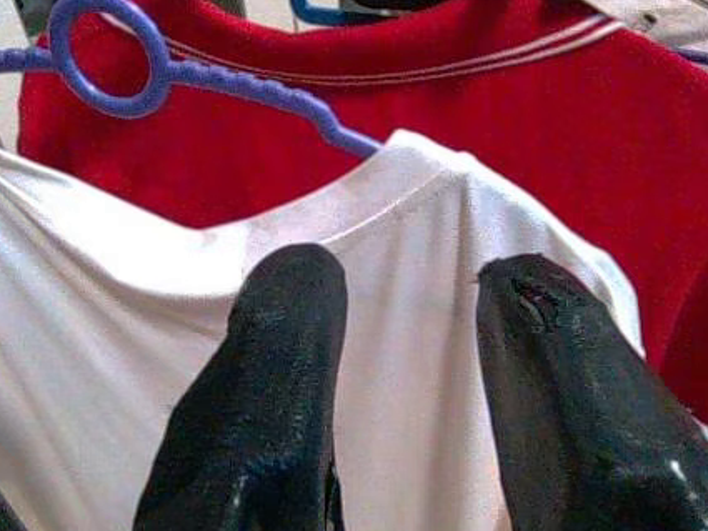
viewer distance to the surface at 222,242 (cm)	28
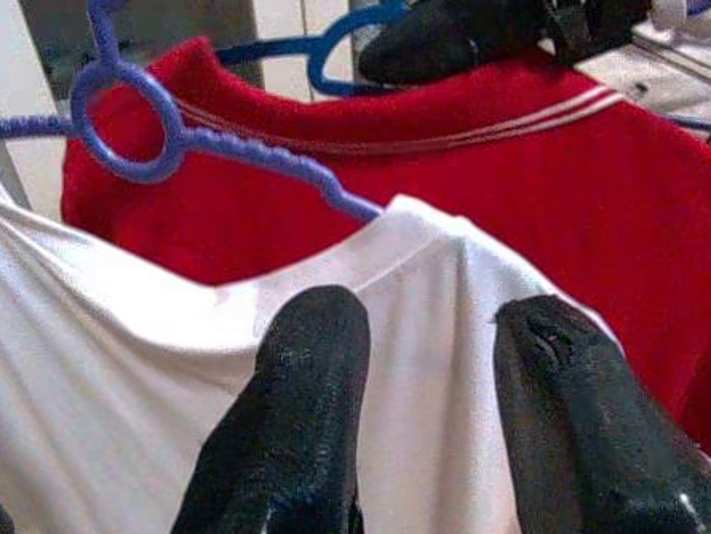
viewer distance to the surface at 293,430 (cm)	7
